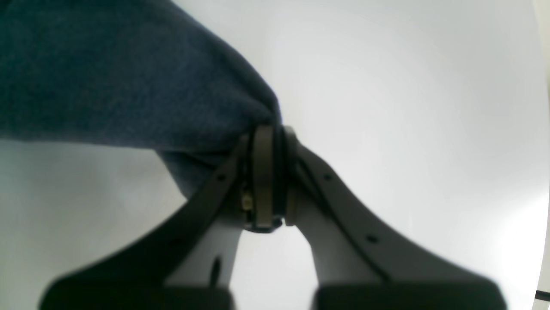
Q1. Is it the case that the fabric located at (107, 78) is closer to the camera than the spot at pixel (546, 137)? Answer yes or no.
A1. yes

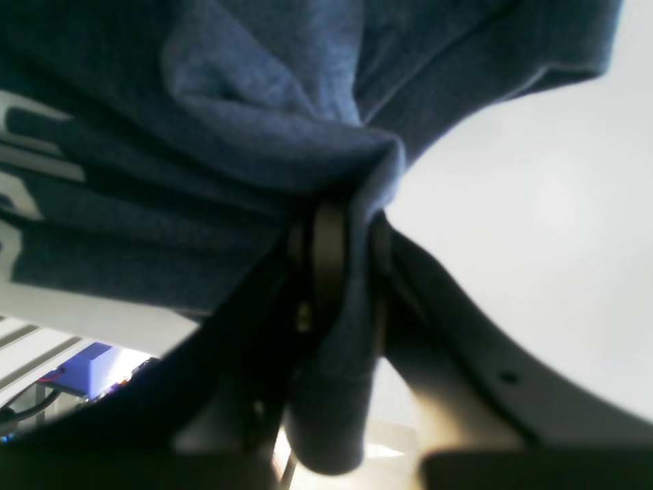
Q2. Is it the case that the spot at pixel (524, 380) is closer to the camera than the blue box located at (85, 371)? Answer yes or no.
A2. yes

